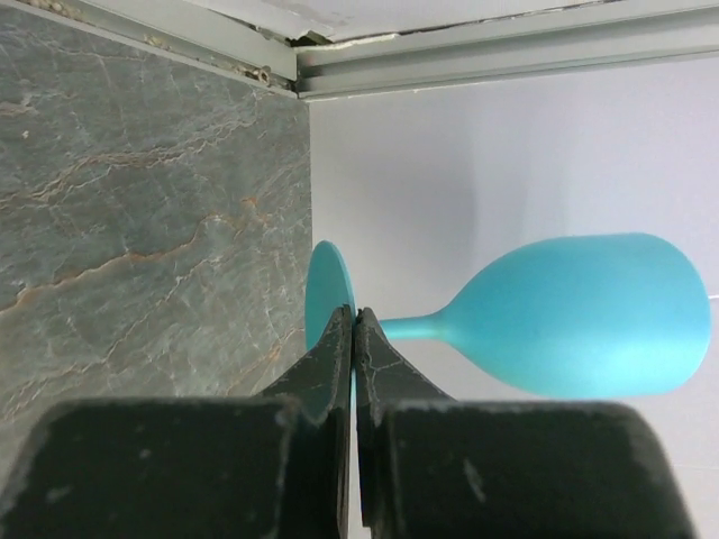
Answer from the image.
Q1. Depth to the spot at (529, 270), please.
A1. 0.193 m

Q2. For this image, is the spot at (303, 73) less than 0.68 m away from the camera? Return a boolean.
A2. True

